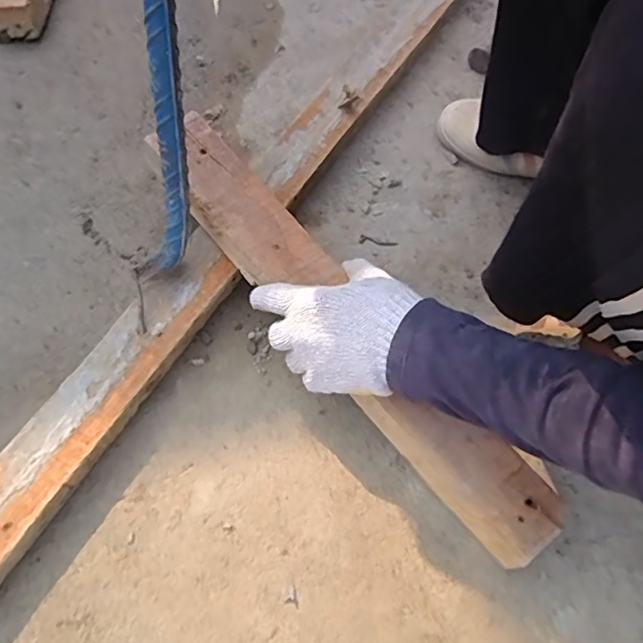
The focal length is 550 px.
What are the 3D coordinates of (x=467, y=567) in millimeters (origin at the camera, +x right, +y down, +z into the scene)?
(116, 196, 442)

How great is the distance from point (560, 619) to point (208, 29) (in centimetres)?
72.7

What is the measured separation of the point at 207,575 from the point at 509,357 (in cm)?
28.1

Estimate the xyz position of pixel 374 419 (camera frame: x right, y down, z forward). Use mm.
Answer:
(43, 81, 452)

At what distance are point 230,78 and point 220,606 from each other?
563 millimetres

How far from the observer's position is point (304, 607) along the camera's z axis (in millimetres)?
419

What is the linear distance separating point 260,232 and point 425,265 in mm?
182

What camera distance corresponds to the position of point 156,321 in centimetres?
47.2

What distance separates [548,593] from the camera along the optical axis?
439mm

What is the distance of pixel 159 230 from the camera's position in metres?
0.56

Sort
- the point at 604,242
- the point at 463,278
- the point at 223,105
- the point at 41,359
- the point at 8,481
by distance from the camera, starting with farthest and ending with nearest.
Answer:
the point at 223,105, the point at 463,278, the point at 41,359, the point at 8,481, the point at 604,242

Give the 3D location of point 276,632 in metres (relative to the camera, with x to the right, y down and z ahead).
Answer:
(-0.035, 0.233, 0.410)

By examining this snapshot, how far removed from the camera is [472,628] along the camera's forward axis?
0.42 meters

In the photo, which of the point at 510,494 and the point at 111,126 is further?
the point at 111,126

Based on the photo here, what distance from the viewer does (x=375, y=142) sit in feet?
2.05

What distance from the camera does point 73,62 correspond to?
0.64m

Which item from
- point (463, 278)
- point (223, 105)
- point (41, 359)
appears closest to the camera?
point (41, 359)

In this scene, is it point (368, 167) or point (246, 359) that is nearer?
point (246, 359)

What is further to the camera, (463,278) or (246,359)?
(463,278)

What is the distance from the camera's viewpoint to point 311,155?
22.11 inches

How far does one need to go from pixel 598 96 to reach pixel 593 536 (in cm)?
38.2

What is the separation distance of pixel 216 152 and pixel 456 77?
0.35 metres

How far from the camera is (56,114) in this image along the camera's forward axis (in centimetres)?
60.9
